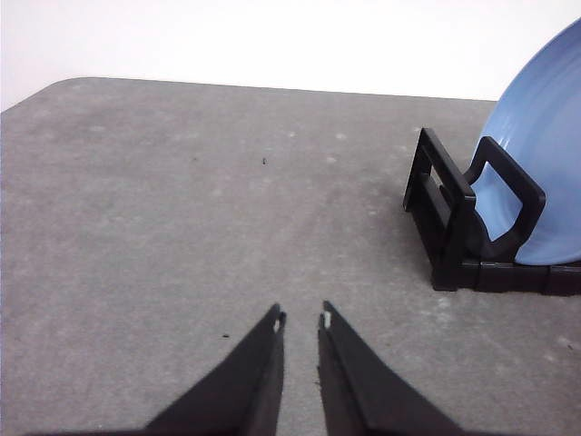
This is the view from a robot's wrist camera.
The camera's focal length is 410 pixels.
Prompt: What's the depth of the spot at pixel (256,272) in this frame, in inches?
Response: 12.1

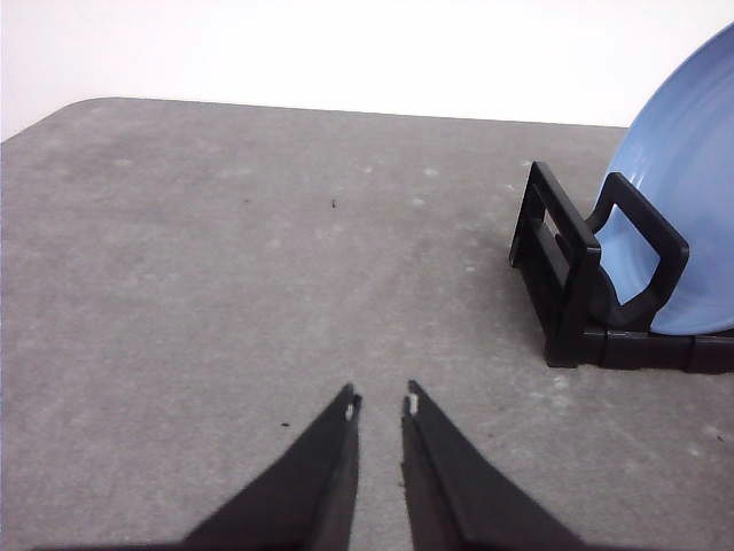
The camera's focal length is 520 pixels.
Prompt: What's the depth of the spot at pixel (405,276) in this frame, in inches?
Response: 14.8

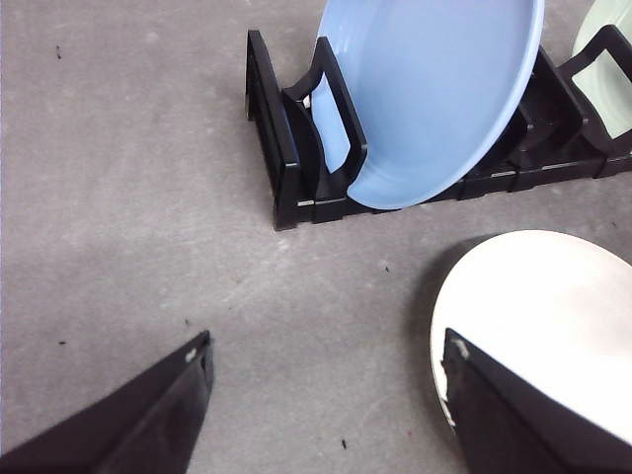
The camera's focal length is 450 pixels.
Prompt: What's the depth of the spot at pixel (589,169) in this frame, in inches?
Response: 16.0

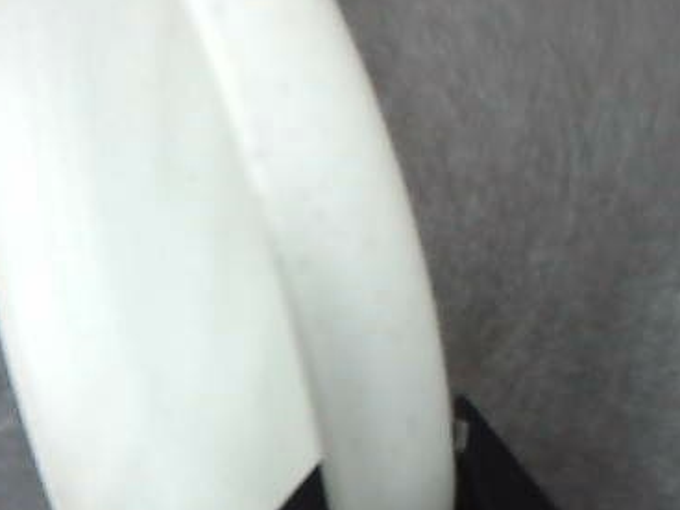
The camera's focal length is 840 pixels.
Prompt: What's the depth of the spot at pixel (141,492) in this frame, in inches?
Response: 8.6

